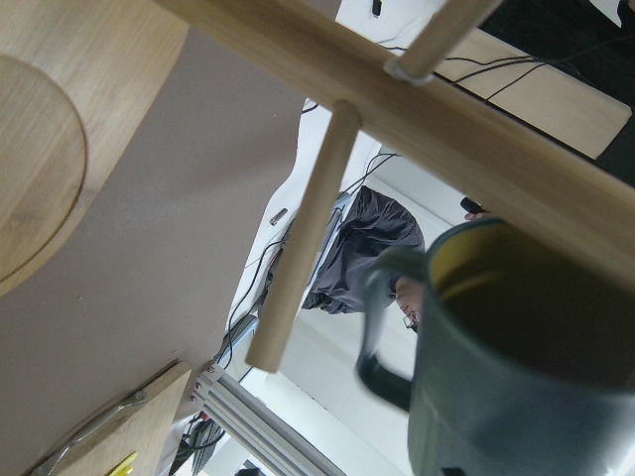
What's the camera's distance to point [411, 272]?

5.7 inches

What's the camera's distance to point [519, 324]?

6.0 inches

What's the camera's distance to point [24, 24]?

6.5 inches

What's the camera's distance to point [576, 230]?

4.3 inches

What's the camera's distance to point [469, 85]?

34.9 inches

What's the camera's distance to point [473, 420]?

5.0 inches

